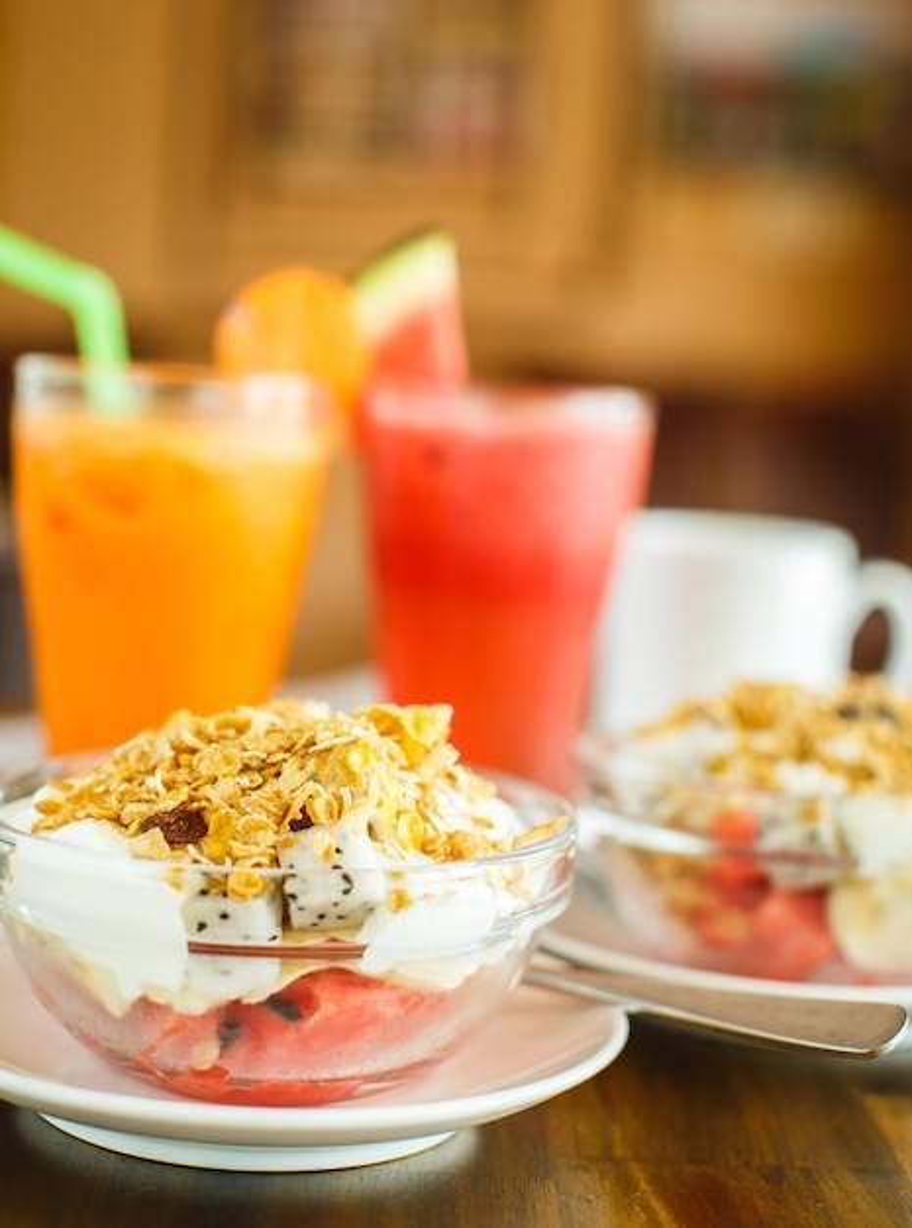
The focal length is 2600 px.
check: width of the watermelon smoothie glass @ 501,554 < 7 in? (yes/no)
Yes.
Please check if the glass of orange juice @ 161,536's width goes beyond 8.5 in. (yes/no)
No.
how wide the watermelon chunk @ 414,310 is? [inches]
1.3 in.
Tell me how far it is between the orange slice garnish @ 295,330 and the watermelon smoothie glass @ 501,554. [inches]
3.7 in.
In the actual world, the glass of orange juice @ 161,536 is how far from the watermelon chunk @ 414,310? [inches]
5.1 in.
